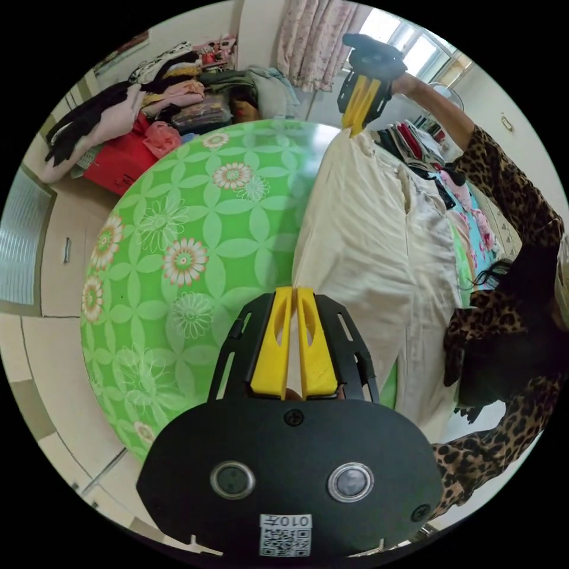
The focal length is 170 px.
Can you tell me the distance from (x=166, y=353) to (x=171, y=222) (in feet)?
0.810

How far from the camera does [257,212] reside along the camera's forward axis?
29.5cm

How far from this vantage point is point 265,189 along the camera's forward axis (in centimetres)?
30.4

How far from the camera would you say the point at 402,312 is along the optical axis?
283 millimetres

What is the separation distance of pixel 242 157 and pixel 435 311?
23.76 inches

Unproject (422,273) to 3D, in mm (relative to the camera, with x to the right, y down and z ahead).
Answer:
(329, -41, 322)

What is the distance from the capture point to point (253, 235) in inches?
11.36

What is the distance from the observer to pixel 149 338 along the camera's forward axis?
9.25 inches

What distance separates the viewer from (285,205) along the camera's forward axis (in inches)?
12.07

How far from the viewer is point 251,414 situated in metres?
0.047

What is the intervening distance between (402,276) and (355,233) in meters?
0.133

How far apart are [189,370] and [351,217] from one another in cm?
42.3

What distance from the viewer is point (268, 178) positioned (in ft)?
1.012

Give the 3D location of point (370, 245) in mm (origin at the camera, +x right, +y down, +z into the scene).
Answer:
(168, -91, 303)

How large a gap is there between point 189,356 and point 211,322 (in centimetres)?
7.5

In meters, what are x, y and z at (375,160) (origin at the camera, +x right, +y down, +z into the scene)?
(0.243, -0.352, 0.331)

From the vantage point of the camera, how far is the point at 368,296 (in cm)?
28.5

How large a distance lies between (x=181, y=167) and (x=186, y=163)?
1.6 cm
